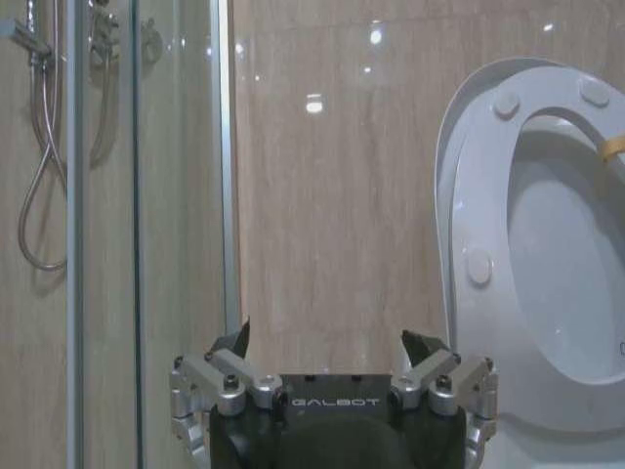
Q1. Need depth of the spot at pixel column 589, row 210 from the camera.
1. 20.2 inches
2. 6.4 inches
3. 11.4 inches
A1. 1

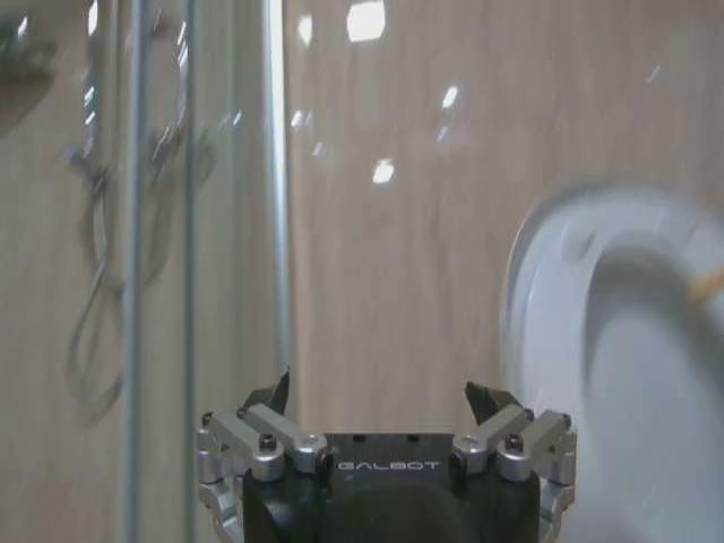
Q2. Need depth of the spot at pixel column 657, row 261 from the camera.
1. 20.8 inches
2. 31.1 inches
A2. 1

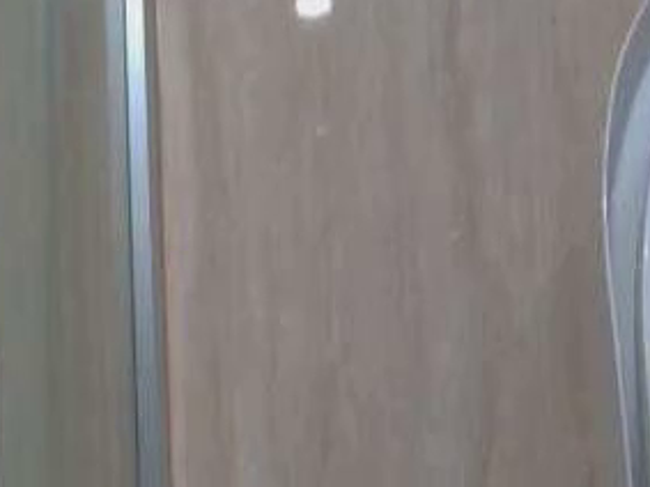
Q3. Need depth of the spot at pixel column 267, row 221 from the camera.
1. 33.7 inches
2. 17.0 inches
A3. 1

